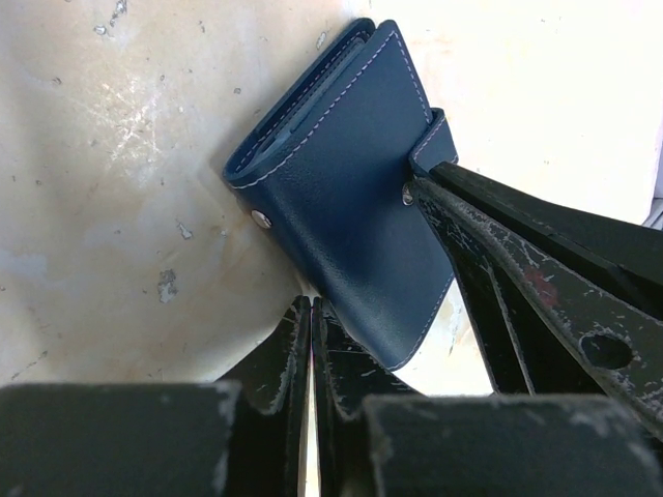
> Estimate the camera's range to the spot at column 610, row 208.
416 millimetres
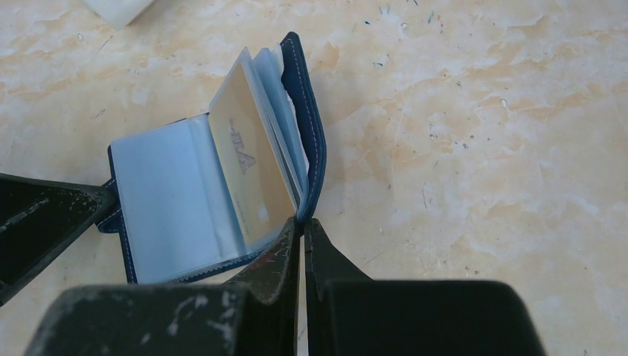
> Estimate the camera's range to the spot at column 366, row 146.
204 millimetres
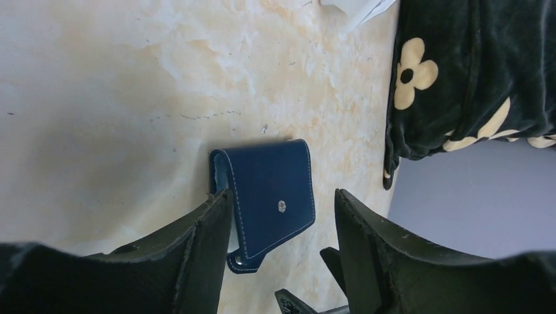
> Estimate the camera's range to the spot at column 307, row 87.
270 millimetres
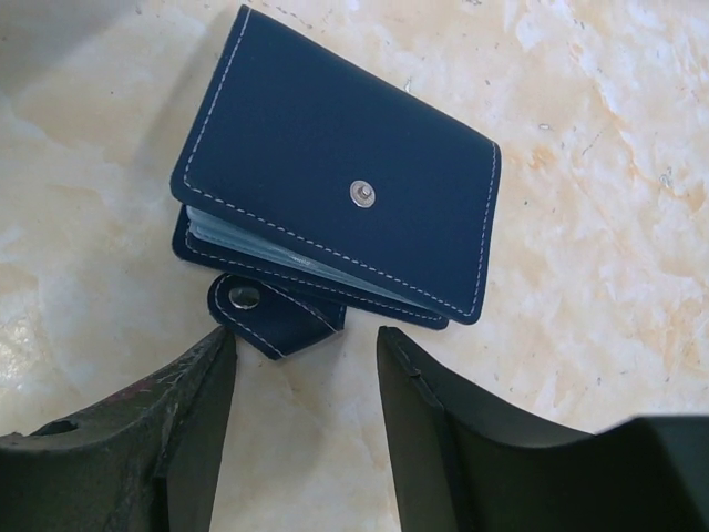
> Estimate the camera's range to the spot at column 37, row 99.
128 millimetres
